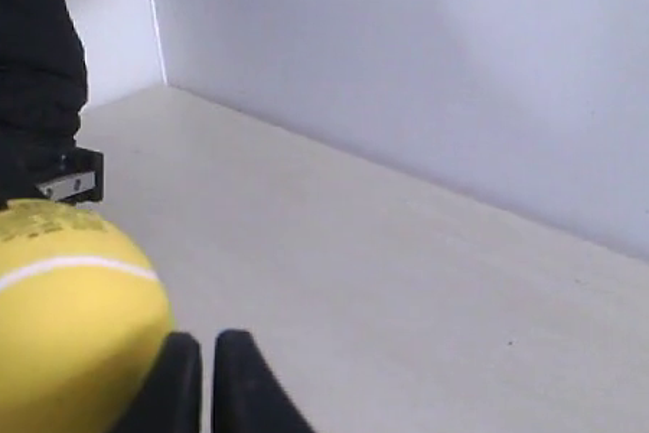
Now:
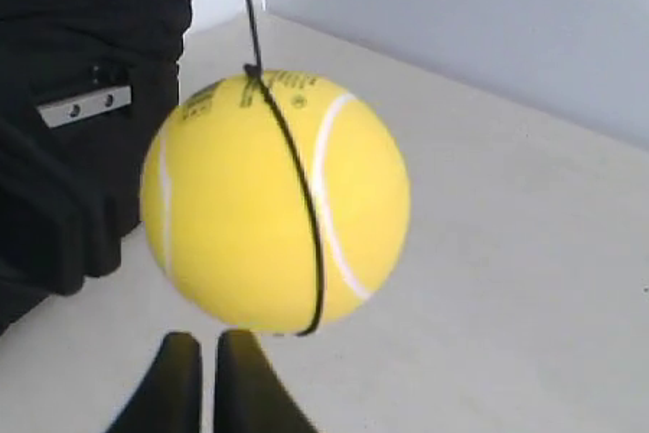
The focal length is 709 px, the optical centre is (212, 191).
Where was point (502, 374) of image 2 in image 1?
[382, 431]
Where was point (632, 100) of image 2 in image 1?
[492, 165]
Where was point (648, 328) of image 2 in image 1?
[510, 378]
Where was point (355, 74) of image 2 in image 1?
[250, 144]
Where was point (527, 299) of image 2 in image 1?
[404, 356]
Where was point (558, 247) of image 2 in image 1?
[432, 305]
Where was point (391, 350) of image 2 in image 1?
hidden
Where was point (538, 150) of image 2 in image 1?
[414, 213]
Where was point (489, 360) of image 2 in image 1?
[371, 417]
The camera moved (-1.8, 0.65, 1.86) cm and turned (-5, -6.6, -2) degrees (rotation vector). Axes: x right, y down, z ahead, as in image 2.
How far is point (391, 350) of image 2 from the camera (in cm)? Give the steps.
Same point in image 1: hidden, so can't triangulate
Depth ≈ 44.2 cm
